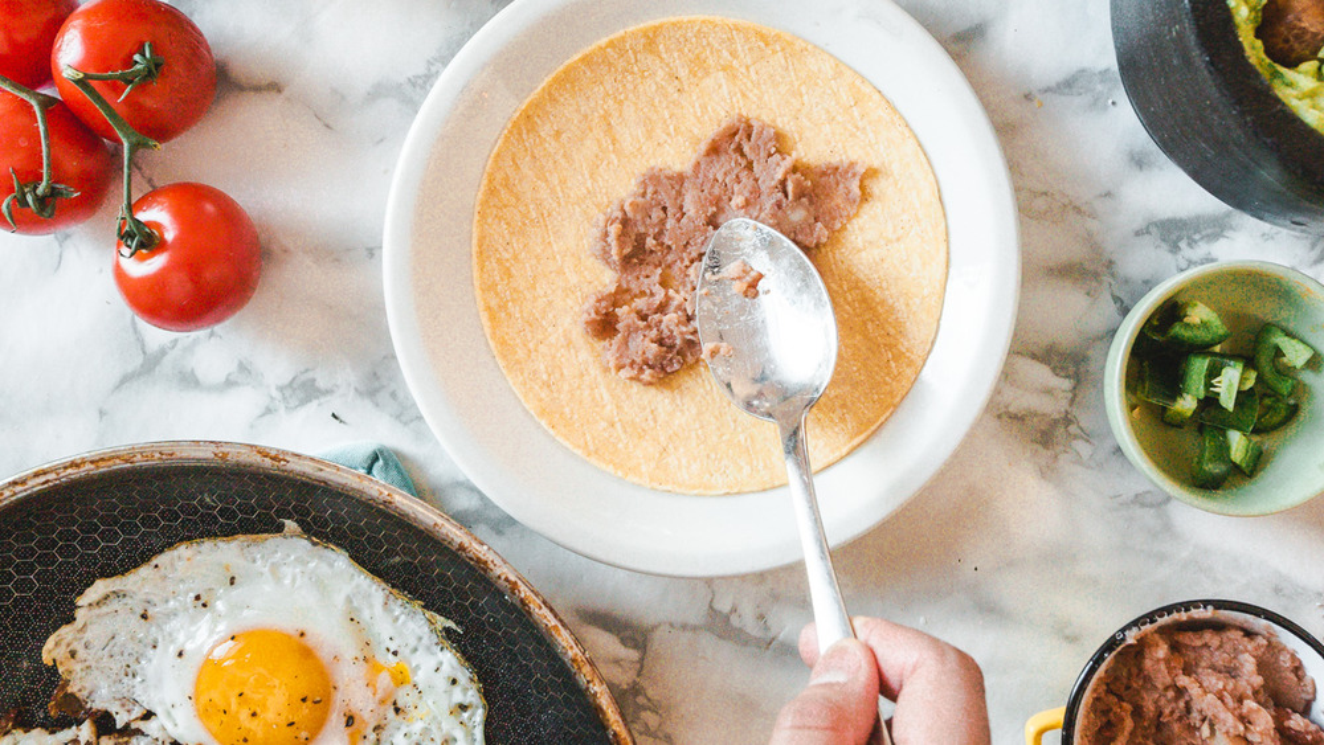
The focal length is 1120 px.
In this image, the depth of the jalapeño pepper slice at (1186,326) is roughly 34.5 centimetres.
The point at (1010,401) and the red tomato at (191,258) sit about 26.6 centimetres from each other.
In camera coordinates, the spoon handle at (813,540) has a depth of 32.5 centimetres.
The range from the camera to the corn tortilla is 35.6 centimetres.
